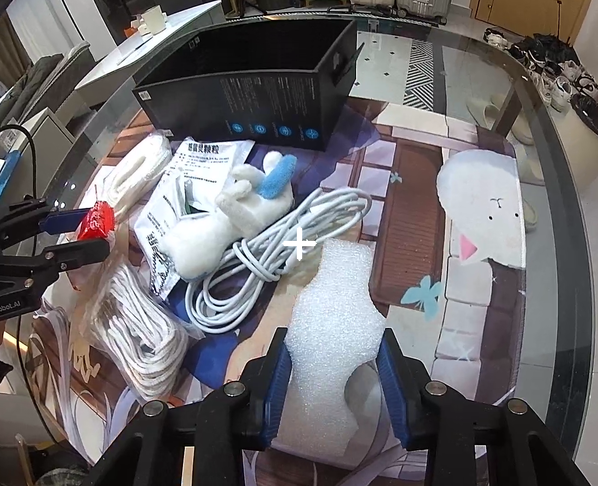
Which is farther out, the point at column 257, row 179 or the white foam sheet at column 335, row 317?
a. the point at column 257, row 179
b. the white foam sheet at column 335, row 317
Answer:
a
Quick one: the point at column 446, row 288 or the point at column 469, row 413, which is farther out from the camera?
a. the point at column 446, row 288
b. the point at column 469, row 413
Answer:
a
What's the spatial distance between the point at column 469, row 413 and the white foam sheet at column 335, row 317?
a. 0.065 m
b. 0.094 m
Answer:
a
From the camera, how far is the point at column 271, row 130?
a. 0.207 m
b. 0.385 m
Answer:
a
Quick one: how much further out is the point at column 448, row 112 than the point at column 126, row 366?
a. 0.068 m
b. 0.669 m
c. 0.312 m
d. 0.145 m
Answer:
b
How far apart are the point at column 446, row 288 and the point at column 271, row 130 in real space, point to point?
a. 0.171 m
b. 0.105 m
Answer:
a
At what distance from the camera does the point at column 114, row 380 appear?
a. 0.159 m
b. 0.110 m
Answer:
a
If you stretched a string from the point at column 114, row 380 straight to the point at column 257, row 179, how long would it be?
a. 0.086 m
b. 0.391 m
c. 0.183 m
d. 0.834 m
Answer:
c
